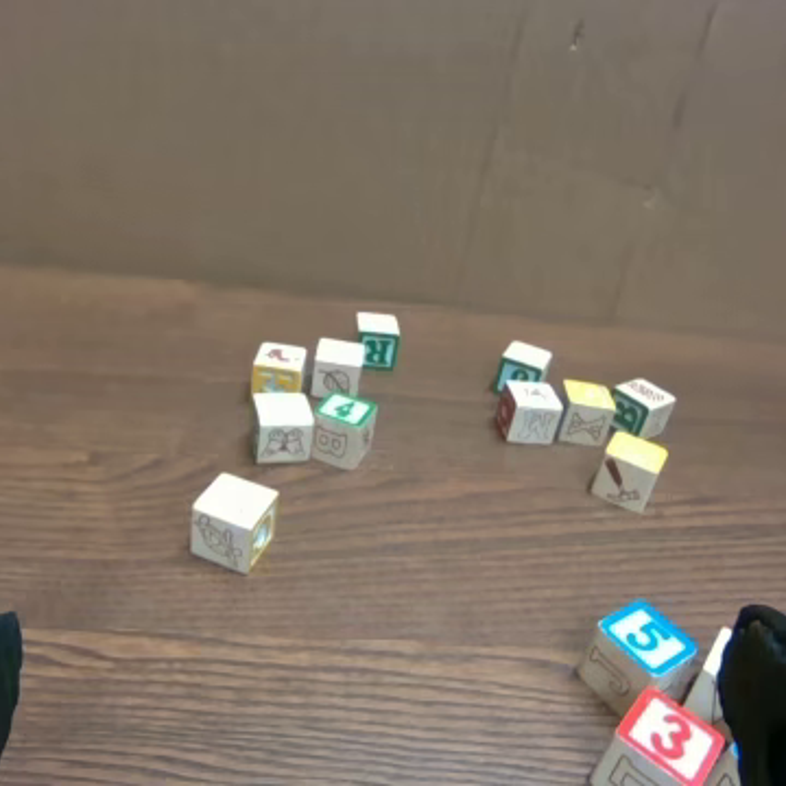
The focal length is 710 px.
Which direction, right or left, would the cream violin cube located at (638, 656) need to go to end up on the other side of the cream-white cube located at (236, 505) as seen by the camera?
Left
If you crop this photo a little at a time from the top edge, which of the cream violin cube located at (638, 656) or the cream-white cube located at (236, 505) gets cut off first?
The cream-white cube
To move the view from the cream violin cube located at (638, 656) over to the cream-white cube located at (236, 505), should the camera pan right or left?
Left
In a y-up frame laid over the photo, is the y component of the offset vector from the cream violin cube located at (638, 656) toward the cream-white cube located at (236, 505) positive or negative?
Positive
